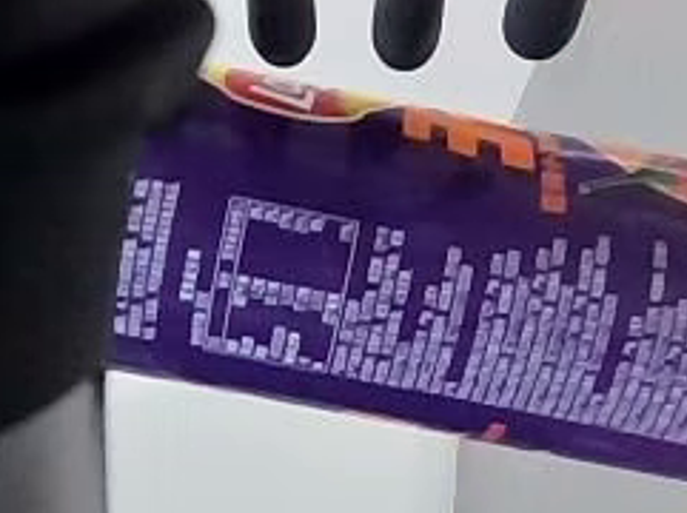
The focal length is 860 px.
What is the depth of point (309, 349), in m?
0.147
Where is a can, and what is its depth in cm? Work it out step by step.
Position in the image: (500, 283)
Edge pixels: (610, 462), (670, 157)
Apparent size = sqrt((670 - 610)^2 + (462 - 157)^2) = 311 px
Actual size: about 5.8 cm
Distance = focal length * actual size / apparent size = 860 * 5.8 / 311 = 16.0 cm
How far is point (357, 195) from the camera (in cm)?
14.8
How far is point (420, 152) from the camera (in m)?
0.154
